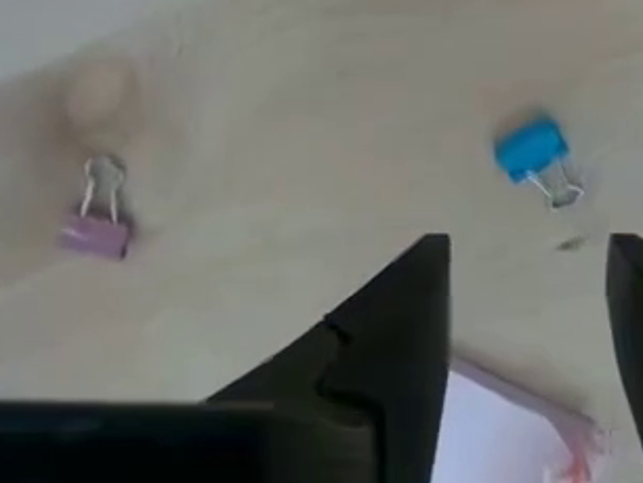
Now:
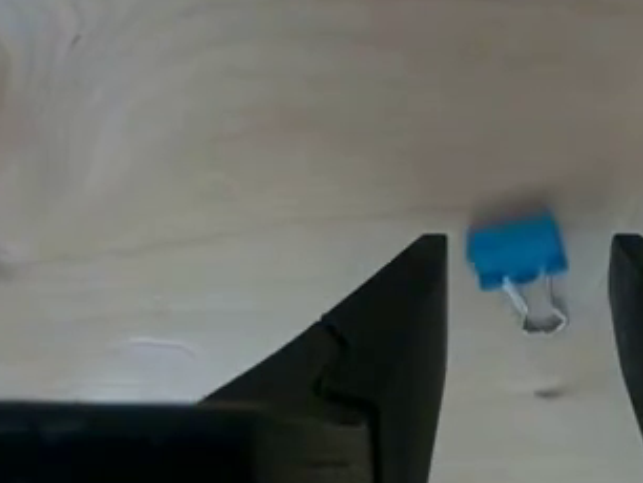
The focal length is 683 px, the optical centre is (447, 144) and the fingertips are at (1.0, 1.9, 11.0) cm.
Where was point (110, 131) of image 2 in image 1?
[214, 110]
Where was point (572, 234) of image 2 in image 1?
[568, 127]
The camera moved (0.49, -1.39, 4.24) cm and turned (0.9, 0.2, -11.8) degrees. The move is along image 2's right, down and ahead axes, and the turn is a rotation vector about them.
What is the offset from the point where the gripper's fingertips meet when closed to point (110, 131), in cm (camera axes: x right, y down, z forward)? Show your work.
Match in image 1: (214, 110)
Lens distortion: small
Without the rotation = (214, 110) rotated by (-0.9, -0.2, 11.8) degrees = (222, 73)
Shift in x = 222 - 110 = 112 px
Pixels from centre = 222 - 447 = -225 px
Depth = (focal length * move right - pixels from centre * move ahead) / shift = (683 * 0.49 - (-225) * 4.24) / 112 = (334.67 - (-954)) / 112 = 1288.67 / 112 = 11.5 cm
Right of the camera = (x - centre x) * depth / focal length = (110 - 447) * 11.5 / 683 = -5.7 cm
Down from the camera = (y - centre y) * depth / focal length = (131 - 144) * 11.5 / 683 = -0.2 cm
Offset = (right, down, depth) - fingertips = (-5.7, -0.2, 11.5) - (1.0, 1.9, 11.0) = (-6.7, -2.1, 0.5) cm
Between the fingers? no
